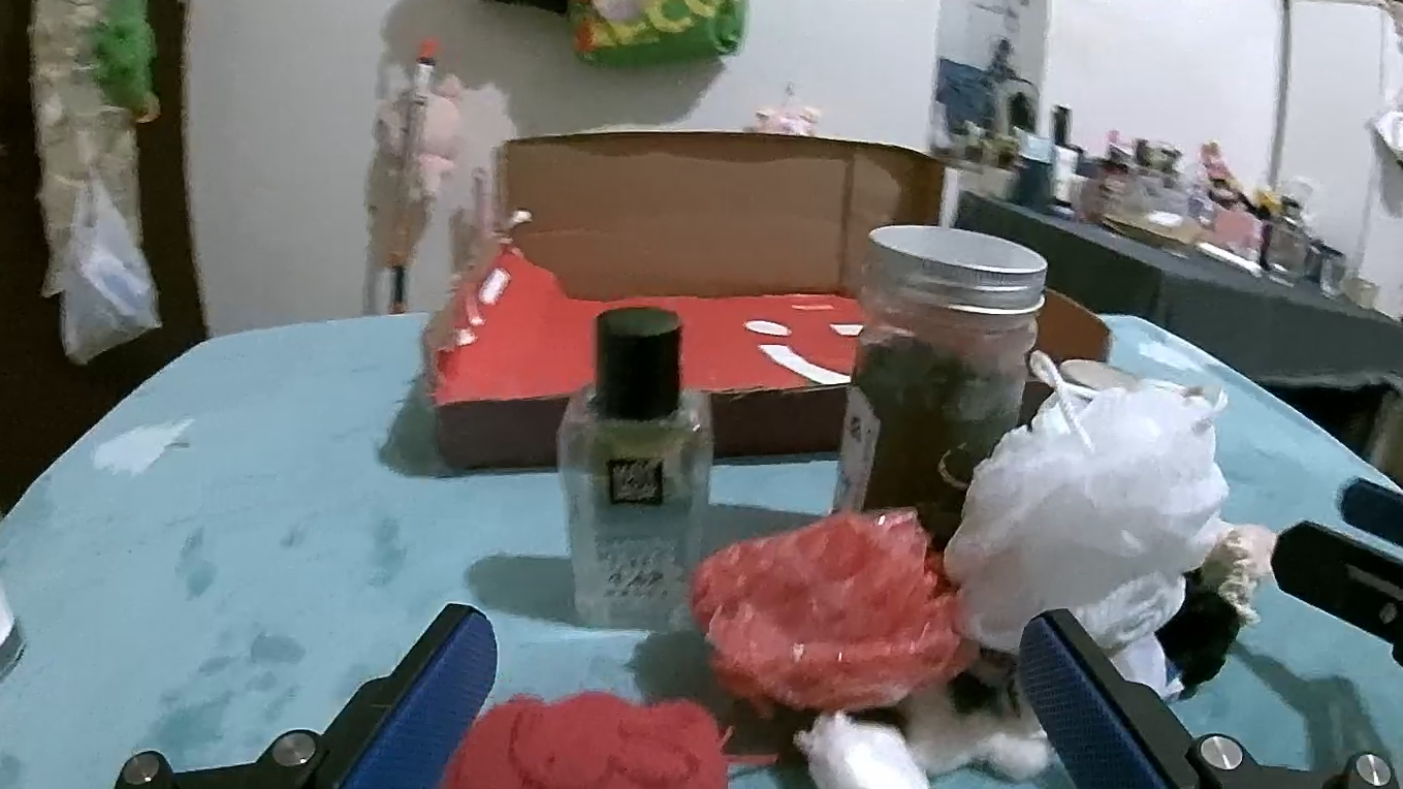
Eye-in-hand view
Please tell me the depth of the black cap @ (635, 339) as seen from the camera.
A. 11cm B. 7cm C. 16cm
C.
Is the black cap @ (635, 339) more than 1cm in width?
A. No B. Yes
B.
